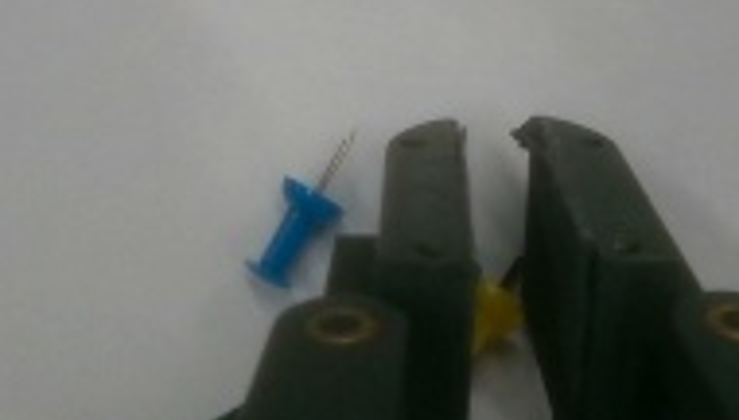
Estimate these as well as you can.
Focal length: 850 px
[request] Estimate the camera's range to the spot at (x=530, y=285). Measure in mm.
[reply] 91 mm
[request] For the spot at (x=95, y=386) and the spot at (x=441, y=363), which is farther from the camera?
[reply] the spot at (x=95, y=386)
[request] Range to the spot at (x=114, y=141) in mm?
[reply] 123 mm
